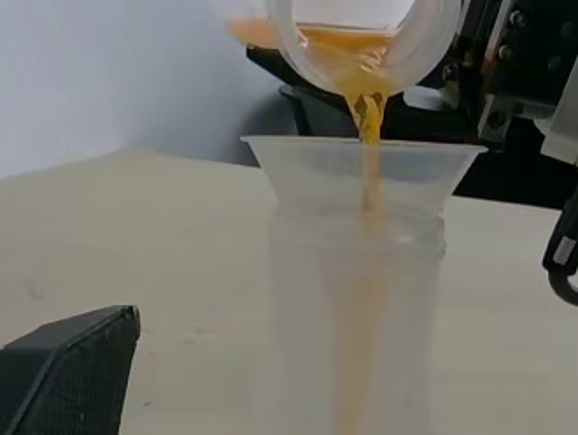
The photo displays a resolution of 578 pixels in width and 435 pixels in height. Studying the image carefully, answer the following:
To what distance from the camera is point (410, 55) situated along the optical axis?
0.204m

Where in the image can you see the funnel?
(363, 169)

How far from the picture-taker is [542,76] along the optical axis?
19.7 centimetres

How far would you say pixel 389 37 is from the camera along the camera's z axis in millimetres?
209

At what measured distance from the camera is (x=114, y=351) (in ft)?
0.303

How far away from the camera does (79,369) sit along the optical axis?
0.258ft

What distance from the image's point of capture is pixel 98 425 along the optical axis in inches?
3.28

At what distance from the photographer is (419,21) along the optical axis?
0.664ft

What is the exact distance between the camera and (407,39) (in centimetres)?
20.5
